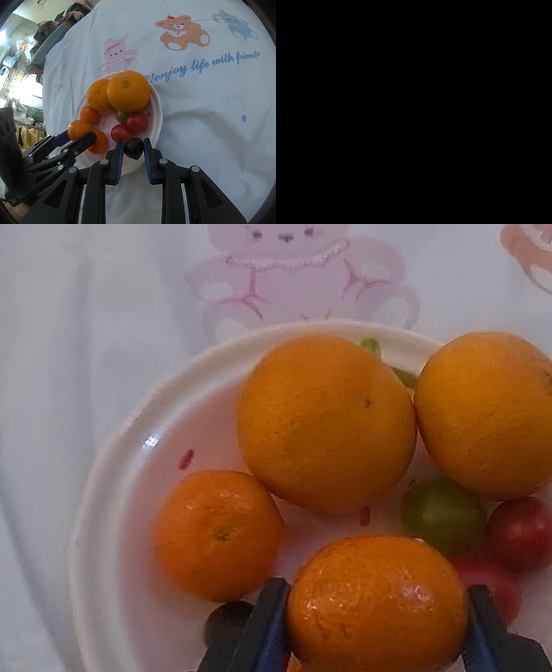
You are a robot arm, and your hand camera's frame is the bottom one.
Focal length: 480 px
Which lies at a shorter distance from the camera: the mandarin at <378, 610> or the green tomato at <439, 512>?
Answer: mandarin
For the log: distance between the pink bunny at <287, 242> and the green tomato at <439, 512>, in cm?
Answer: 16.0
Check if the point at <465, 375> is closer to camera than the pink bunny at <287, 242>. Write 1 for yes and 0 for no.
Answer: 1
